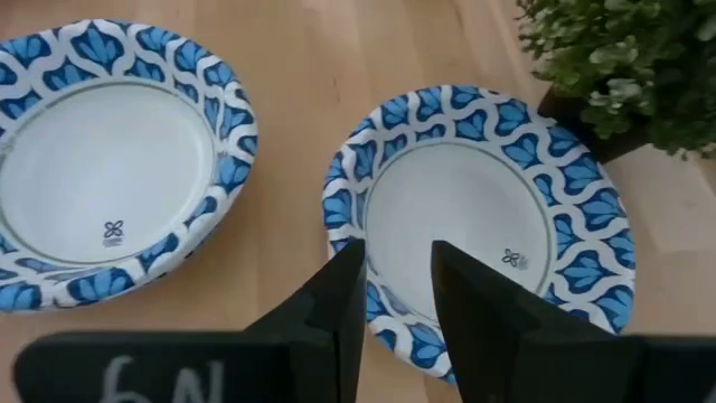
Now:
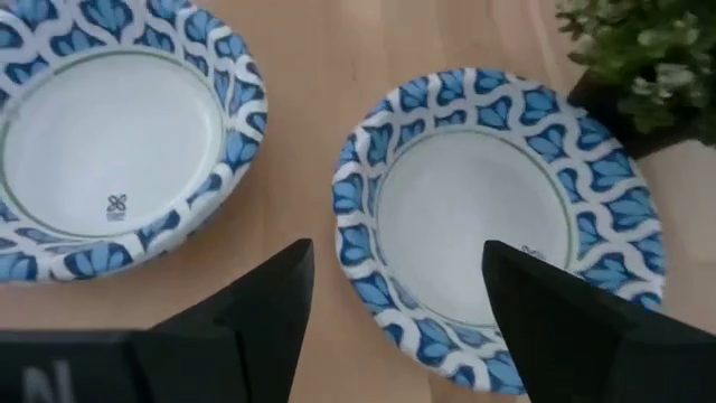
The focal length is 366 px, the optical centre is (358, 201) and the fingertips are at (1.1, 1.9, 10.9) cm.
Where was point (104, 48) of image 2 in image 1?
[96, 80]
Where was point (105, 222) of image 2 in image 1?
[103, 248]
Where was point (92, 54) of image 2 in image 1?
[84, 86]
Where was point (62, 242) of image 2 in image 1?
[61, 270]
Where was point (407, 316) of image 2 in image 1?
[400, 321]
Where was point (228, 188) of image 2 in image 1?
[223, 209]
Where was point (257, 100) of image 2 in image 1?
[247, 124]
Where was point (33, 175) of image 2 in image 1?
[29, 206]
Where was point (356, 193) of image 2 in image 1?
[345, 207]
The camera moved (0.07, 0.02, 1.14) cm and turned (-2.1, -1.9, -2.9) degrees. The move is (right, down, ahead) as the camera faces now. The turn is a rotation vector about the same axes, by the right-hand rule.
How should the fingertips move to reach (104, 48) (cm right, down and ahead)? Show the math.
In image 1: (96, 80)
Lens distortion: small
Without the rotation = (96, 80) rotated by (2.1, 1.9, 2.9) degrees = (117, 55)
Parallax in x = 117 - 104 = 13 px
Pixels from centre = 117 - 358 = -241 px
Depth = (focal length * move right - pixels from centre * move ahead) / parallax = (366 * 0.07 - (-241) * 1.14) / 13 = (25.62 - (-274.74)) / 13 = 300.36 / 13 = 23.1 cm
Right of the camera ~ -16.2 cm
Down from the camera ~ -9.8 cm
Offset = (right, down, depth) - fingertips = (-16.2, -9.8, 23.1) - (1.1, 1.9, 10.9) = (-17.3, -11.7, 12.2) cm
Would the fingertips close on that exact spot? no
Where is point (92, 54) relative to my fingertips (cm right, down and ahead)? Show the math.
In image 1: (84, 86)
Lens distortion: small
Without the rotation = (84, 86) rotated by (2.1, 1.9, 2.9) degrees = (106, 61)
Parallax in x = 106 - 92 = 14 px
Pixels from centre = 106 - 358 = -252 px
Depth = (focal length * move right - pixels from centre * move ahead) / parallax = (366 * 0.07 - (-252) * 1.14) / 14 = (25.62 - (-287.28)) / 14 = 312.9 / 14 = 22.3 cm
Right of the camera ~ -16.4 cm
Down from the camera ~ -9.2 cm
Offset = (right, down, depth) - fingertips = (-16.4, -9.2, 22.3) - (1.1, 1.9, 10.9) = (-17.5, -11.1, 11.4) cm
Would the fingertips close on that exact spot? no
